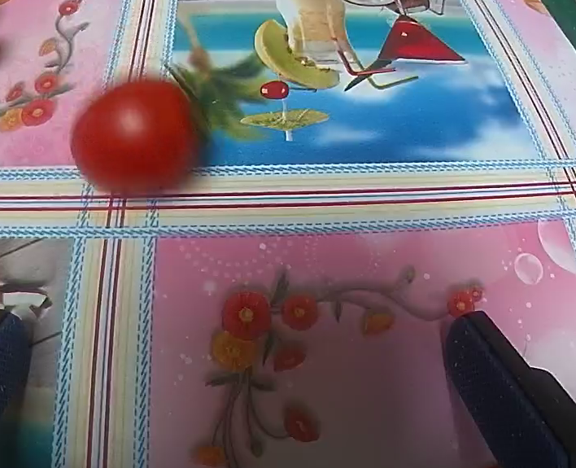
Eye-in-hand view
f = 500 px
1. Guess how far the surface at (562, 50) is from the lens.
0.186 m
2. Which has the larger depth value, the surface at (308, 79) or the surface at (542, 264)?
the surface at (308, 79)
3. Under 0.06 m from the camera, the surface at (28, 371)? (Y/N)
N
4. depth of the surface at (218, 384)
0.110 m
